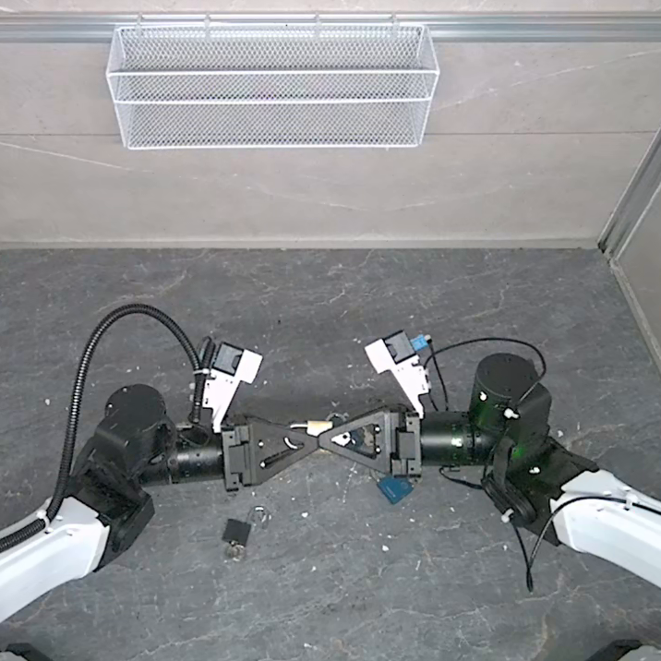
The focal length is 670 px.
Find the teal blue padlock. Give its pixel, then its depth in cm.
(393, 489), 91.9 cm
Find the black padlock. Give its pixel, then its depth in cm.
(236, 532), 89.1 cm
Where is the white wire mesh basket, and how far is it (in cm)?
(161, 99), 95.6 cm
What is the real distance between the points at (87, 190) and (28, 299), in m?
0.214
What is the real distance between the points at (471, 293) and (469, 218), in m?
0.150
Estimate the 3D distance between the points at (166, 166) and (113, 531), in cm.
68.8
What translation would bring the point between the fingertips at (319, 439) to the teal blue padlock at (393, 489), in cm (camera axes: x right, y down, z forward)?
11.8, 10.8, 19.9
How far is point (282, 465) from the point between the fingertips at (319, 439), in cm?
5.1
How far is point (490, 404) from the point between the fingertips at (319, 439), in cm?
18.3
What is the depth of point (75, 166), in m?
1.131
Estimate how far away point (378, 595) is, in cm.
84.7
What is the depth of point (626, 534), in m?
0.543
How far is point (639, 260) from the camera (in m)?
1.226
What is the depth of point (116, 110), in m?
0.907
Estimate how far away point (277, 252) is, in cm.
123.1
